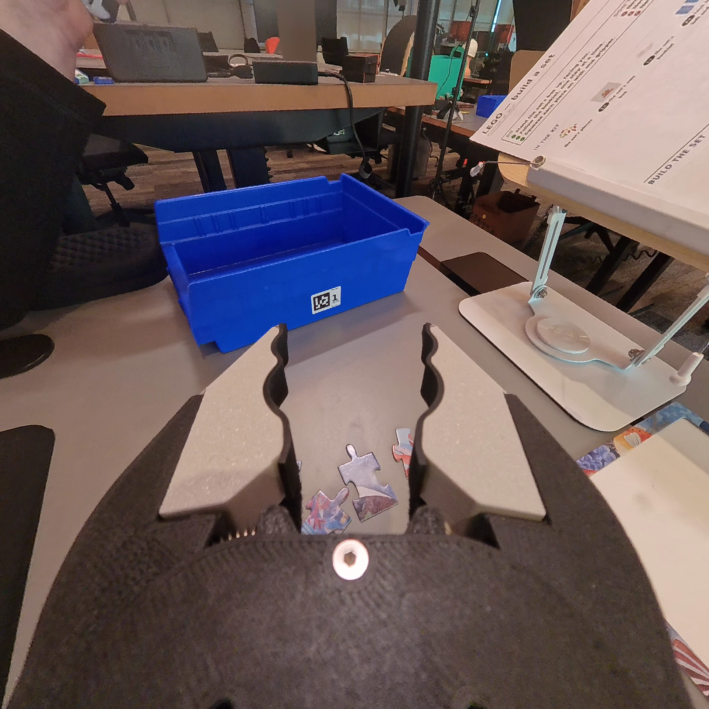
Q1. What distance separates the white book stand at x=568, y=356 from the grey table at x=115, y=368? Roughly is fine.
A1. Approximately 20 inches

Q2. Quick sanity check: the instruction sheet at x=613, y=92 more than 19 inches out from the camera? Yes or no?
A2. No

Q3. Which one is more distant from the lens: the grey table at x=115, y=368 or the surface at x=65, y=420?
A3. The grey table at x=115, y=368

Q4. For my depth test, please say which of the white book stand at x=568, y=356 and the surface at x=689, y=138 is the farther object.
A4. The white book stand at x=568, y=356

Q5. Would the puzzle board at x=660, y=495 be farther from the viewpoint than the surface at x=188, y=258? Yes or no?
A5. No

Q6. Which of these two is further from the camera: the surface at x=682, y=340, the surface at x=156, y=189?
A6. The surface at x=156, y=189

Q7. Estimate the distance that separates the surface at x=65, y=420 and the puzzle board at x=660, y=495. Roughly is fine.
A7. Approximately 21 inches

Q8. I'd like the distance from the camera to the surface at x=406, y=271. Roughly is fine.
A8. Approximately 16 inches

